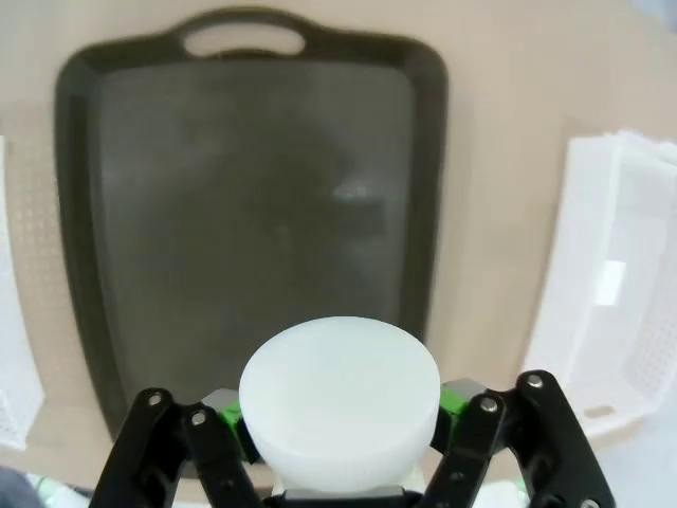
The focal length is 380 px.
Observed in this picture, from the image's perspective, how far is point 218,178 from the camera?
0.266 metres

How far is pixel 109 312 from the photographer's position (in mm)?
279

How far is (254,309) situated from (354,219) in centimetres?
10.7

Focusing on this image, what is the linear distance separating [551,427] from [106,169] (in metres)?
0.309

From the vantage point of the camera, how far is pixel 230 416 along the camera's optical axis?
0.347 ft

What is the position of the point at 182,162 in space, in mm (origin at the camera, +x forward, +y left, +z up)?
(259, 115, 74)

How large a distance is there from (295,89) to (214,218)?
0.112m

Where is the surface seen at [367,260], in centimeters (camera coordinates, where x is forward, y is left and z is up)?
(30.1, -2.2, 0.2)

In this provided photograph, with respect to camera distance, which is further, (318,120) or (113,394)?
(113,394)

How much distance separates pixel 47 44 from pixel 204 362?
0.310m

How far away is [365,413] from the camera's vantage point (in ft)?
0.309

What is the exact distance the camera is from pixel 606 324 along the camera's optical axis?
14.55 inches

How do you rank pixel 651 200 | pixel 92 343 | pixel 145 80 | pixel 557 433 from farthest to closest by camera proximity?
pixel 651 200 → pixel 92 343 → pixel 145 80 → pixel 557 433

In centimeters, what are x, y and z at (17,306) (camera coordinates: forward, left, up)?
(27.2, 30.9, -4.2)

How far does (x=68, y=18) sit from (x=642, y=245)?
2.011 feet

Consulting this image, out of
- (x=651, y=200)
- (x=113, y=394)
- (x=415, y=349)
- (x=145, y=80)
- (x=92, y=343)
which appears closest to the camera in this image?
(x=415, y=349)

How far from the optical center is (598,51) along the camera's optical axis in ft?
0.887

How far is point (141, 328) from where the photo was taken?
293 millimetres

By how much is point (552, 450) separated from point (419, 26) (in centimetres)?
28.6

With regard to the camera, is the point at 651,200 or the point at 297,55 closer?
the point at 297,55

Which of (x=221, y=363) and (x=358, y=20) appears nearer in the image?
(x=358, y=20)

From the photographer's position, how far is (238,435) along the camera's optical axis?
0.333 ft

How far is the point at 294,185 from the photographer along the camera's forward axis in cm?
27.5
